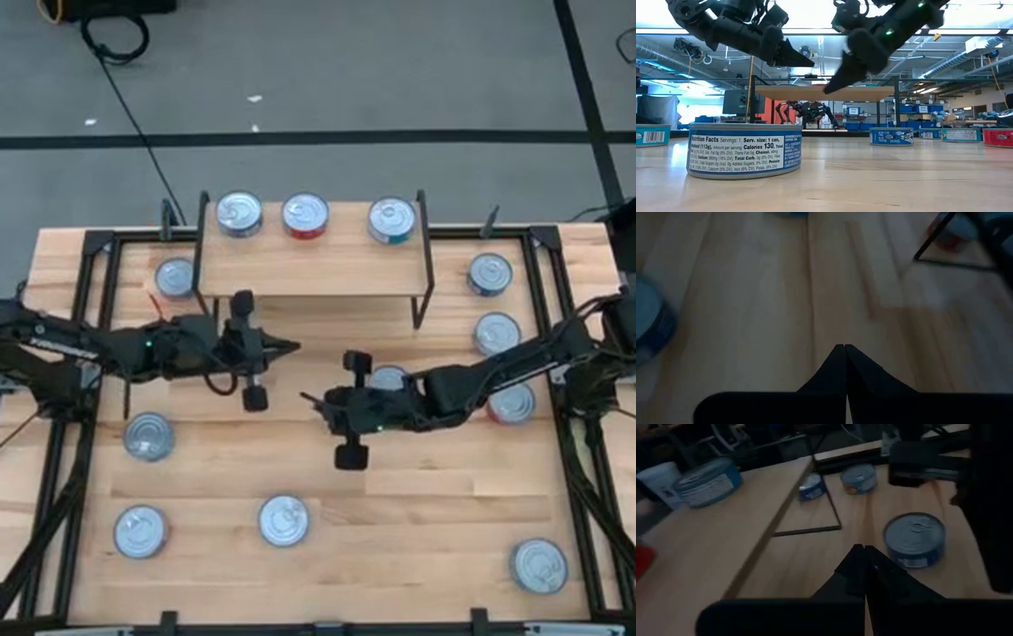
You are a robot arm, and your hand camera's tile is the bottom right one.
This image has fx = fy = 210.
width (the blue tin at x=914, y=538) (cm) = 8.0
